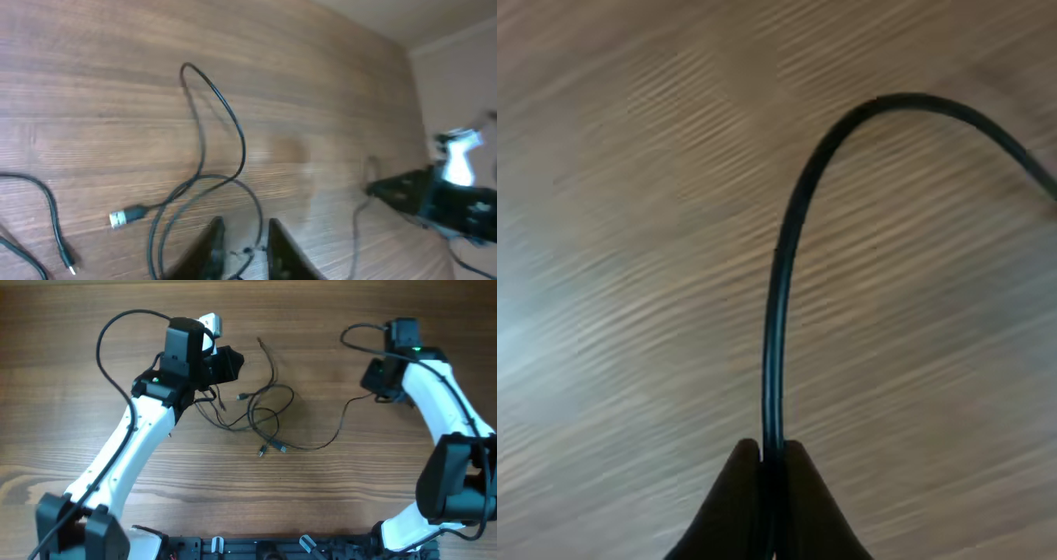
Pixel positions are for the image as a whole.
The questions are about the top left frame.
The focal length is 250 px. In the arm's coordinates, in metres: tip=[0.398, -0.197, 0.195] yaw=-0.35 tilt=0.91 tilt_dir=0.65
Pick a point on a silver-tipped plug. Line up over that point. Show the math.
Silver-tipped plug: pixel (122, 218)
Spot straight below the gripper: (134, 216)
Error right in the picture: about -0.010 m
Error up in the picture: about -0.002 m
Picture right, in the arm's axes = (cos(yaw), sin(yaw)) = (cos(-0.35), sin(-0.35)) = (0.939, -0.343)
Picture up, in the arm's axes = (-sin(yaw), cos(yaw)) = (0.343, 0.939)
Move = error right * picture right + error up * picture up = -0.010 * (0.939, -0.343) + (-0.002) * (0.343, 0.939) = (-0.010, 0.002) m
Target = tip + move = (0.398, -0.197) + (-0.010, 0.002) = (0.388, -0.195) m
Length of the move = sqrt((-0.010)^2 + 0.002^2) = 0.010 m
Lined up already (within 0.02 m)? 0.010 < 0.02, so yes
